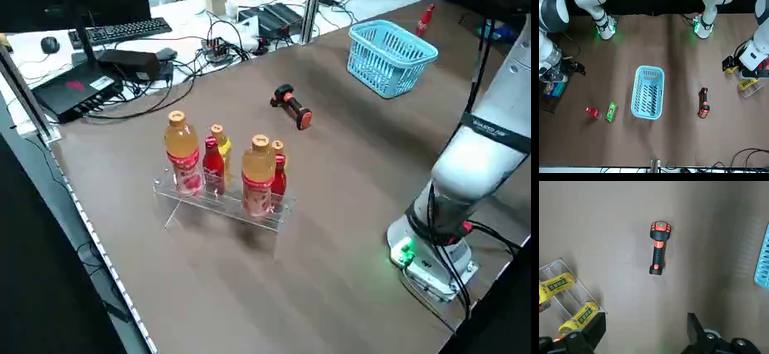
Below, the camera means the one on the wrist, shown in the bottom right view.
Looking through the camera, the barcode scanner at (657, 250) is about 19.7 inches away.
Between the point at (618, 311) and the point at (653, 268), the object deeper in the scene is the point at (618, 311).
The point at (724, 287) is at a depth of 23.1 inches.
